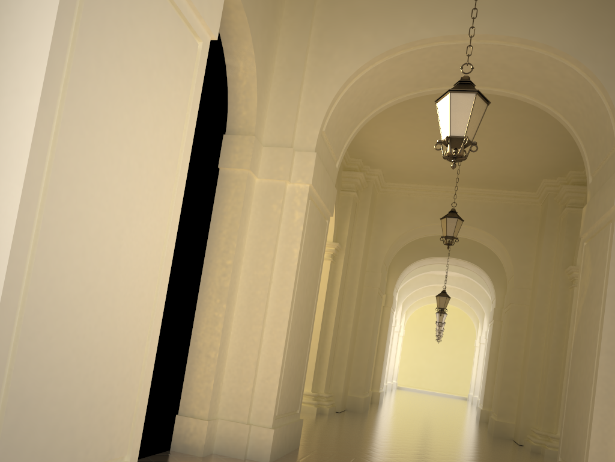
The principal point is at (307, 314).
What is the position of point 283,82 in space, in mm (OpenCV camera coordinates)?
(-314, -3068, 6956)

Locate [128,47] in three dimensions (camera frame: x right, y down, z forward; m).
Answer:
(-1.00, -1.49, 2.94)

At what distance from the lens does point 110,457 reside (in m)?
3.29

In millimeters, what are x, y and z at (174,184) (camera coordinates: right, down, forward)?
(-925, -903, 3655)

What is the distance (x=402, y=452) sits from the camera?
9.00 metres

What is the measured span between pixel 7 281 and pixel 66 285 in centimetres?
38

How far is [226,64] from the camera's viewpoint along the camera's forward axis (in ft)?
21.3

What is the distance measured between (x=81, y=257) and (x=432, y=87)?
261 inches

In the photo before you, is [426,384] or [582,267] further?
[426,384]

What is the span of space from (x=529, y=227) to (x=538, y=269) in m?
1.50

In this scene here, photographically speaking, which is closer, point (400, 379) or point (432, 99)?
point (432, 99)

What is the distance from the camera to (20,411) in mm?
2516

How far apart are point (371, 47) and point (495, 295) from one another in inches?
530

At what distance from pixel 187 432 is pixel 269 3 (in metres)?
5.40

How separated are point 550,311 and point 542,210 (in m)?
2.96

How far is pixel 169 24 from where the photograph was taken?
330 centimetres

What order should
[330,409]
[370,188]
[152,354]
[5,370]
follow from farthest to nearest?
1. [370,188]
2. [330,409]
3. [152,354]
4. [5,370]

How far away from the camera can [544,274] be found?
13.1 metres

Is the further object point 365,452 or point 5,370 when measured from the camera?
point 365,452

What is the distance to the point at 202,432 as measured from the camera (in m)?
6.33

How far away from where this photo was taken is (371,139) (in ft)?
40.5

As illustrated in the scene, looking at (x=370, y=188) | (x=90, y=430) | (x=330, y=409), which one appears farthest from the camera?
(x=370, y=188)

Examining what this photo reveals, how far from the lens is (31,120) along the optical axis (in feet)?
7.83
